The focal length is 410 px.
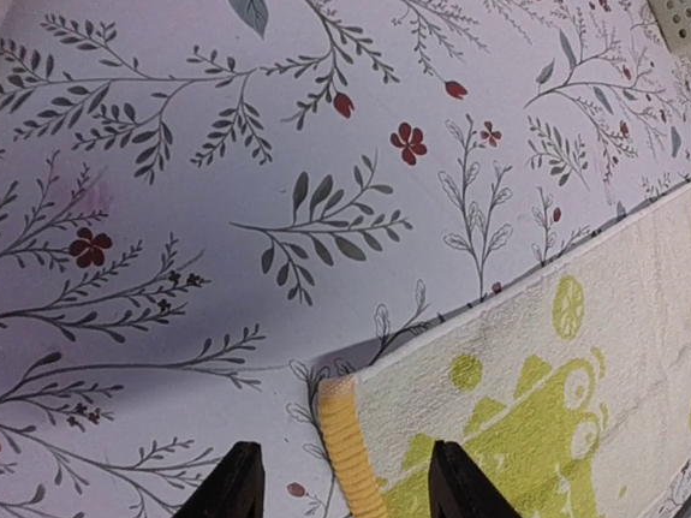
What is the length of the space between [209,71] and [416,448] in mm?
171

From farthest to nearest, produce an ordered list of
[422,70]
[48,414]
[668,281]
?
[668,281], [422,70], [48,414]

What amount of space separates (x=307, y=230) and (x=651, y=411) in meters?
0.274

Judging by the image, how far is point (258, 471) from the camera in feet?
0.307

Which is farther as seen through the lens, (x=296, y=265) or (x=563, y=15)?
(x=563, y=15)

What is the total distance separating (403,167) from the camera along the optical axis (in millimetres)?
161

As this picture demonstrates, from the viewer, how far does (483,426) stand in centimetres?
17.0

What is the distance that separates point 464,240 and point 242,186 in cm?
9.4

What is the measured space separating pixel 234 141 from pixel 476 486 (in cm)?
12.9

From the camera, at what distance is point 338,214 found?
0.495 ft

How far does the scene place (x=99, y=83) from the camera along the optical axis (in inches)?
4.77

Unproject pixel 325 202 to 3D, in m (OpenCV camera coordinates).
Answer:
(-0.007, -0.021, 0.149)

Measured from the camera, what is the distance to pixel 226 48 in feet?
0.451

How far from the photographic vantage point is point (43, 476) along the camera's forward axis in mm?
109

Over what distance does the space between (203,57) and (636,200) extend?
26.2cm

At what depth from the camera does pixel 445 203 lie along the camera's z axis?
167 millimetres

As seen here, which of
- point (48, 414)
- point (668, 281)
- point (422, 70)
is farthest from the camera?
point (668, 281)

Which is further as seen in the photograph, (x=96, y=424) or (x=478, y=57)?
(x=478, y=57)

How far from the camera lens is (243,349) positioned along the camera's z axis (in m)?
0.138

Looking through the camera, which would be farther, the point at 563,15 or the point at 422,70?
the point at 563,15

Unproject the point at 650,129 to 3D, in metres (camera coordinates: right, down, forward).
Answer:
(0.226, -0.095, 0.235)

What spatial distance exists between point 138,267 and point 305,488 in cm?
10.4

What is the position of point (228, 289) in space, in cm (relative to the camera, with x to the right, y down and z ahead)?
(-4.0, 1.0, 13.7)
